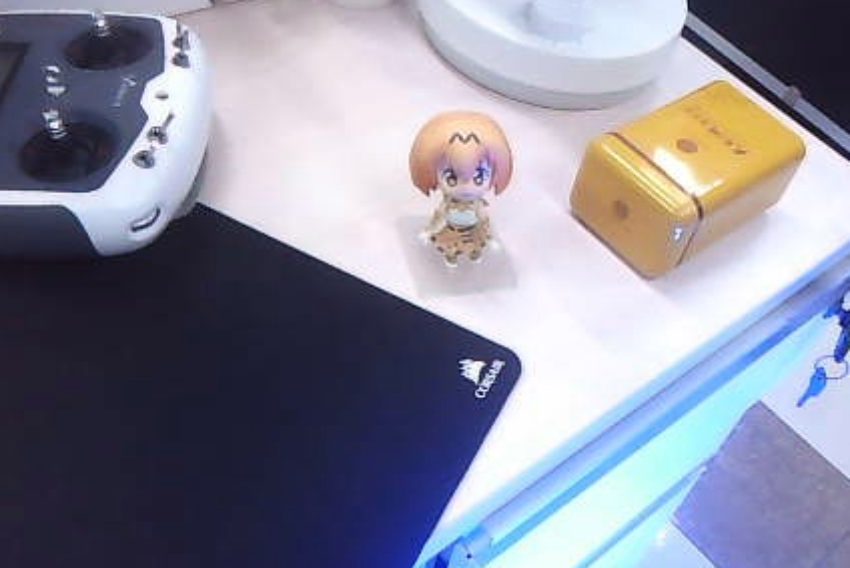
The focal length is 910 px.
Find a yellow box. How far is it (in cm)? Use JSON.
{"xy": [668, 183], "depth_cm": 54.2}
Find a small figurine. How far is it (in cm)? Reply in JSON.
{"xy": [462, 159], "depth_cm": 47.4}
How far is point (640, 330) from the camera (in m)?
0.55
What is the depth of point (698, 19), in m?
2.00
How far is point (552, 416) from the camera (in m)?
0.49
